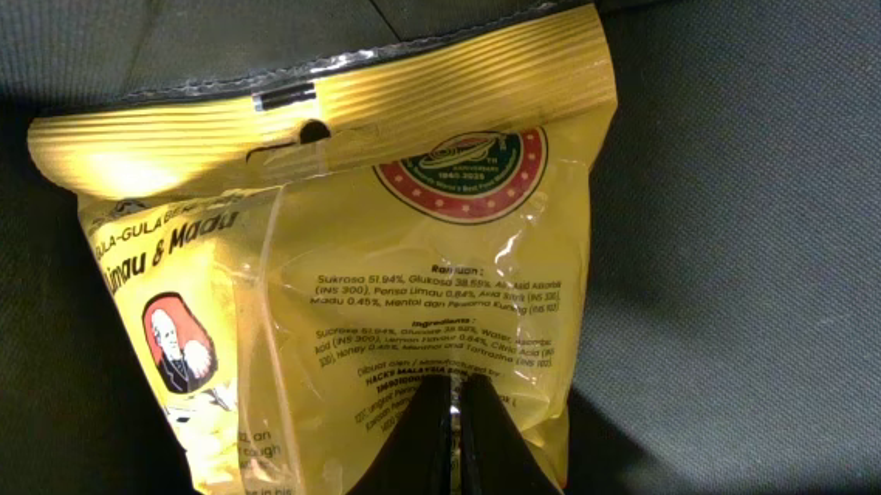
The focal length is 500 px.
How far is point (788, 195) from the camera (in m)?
0.109
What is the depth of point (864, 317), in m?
0.108
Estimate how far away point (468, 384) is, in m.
0.087
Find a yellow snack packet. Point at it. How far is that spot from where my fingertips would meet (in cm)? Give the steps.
Where the fingertips would meet: at (447, 401), depth ≈ 9.5 cm
Yellow snack packet: at (347, 263), depth ≈ 8.8 cm
Forward = object depth − fingertip depth = 8.8 − 9.5 = -0.7 cm
Right of the fingertips ≈ -1.7 cm
Down from the fingertips ≈ -2.7 cm
Straight-line distance = √(forward² + right² + down²) = √((-0.7)² + (-1.7)² + (-2.7)²) = 3.3 cm
